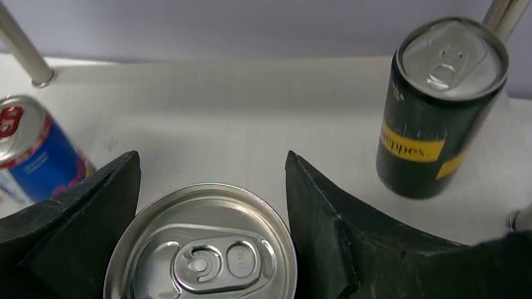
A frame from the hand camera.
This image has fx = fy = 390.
* **the lone can grip opening:** 2 inches
* **viewer distance to the lone can:** 8 inches
